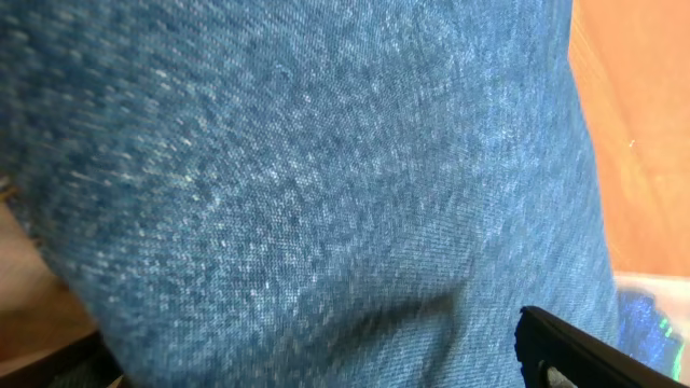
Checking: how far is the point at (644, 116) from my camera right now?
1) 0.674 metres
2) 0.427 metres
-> 2
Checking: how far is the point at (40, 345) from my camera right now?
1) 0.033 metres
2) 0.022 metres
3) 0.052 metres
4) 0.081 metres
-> 4
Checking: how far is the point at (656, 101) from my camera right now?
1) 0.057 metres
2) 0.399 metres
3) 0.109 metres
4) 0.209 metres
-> 2
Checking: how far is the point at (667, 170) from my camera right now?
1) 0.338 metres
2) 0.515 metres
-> 2
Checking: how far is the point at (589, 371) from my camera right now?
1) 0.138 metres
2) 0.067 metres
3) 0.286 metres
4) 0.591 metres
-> 2
